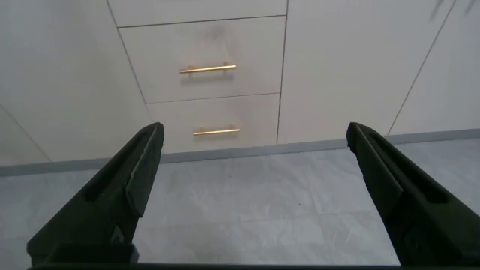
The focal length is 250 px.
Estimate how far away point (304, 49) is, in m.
0.70
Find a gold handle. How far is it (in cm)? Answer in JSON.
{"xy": [190, 70], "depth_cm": 69.7}
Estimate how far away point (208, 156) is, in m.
0.99
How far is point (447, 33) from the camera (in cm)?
68.7
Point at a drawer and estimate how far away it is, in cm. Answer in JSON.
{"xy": [169, 48], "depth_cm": 65.7}
